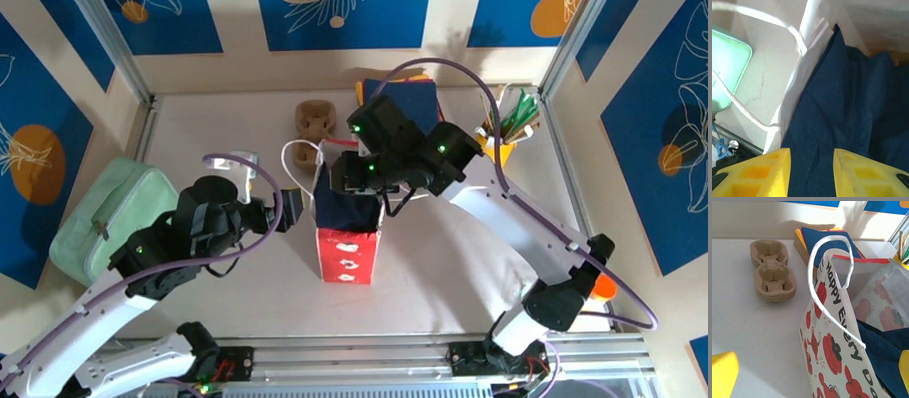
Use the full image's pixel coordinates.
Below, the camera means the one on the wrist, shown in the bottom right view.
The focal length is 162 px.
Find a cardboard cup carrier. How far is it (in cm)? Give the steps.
Pixel: (772, 268)
Opposite edges: (755, 272), (789, 268)
Apparent span = √((789 - 755)² + (272 - 268)²) = 34 px
Physical span ≈ 9.3 cm
Distance from the camera = focal length · physical span / apparent span = 162 · 9.3 / 34 = 44.3 cm
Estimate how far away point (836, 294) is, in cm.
20.4
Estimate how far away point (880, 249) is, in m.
0.796
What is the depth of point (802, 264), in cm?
58.1
